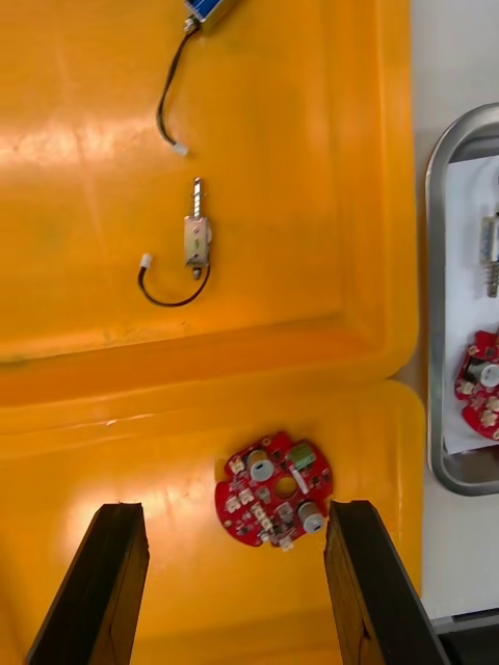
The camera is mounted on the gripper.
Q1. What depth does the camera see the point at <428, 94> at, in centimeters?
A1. 24.5 centimetres

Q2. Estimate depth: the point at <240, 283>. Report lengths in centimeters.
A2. 27.0 centimetres

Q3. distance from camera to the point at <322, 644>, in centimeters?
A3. 36.3 centimetres

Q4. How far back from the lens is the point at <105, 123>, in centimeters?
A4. 23.8 centimetres

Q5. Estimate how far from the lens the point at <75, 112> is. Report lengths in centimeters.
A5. 23.6 centimetres

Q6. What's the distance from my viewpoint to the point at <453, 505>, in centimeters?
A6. 33.0 centimetres

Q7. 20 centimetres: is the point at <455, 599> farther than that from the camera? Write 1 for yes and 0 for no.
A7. 1

